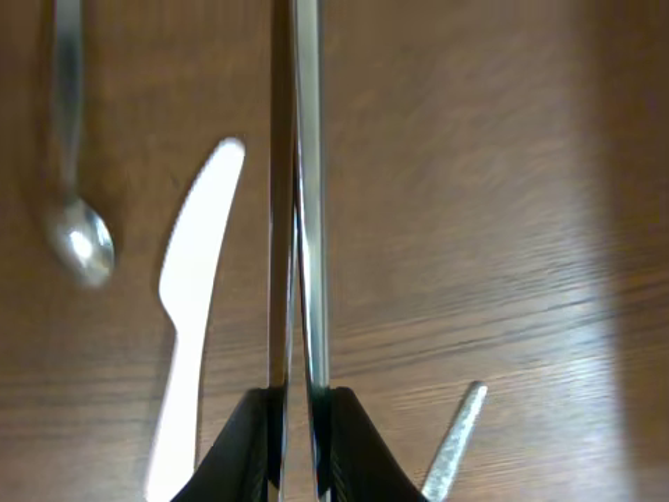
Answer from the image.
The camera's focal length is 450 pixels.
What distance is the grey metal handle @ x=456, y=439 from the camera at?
About 0.224 m
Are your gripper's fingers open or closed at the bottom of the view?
Closed or nearly closed
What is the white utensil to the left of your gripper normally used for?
Cutting or spreading food
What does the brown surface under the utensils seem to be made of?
It seems to be made of wood.
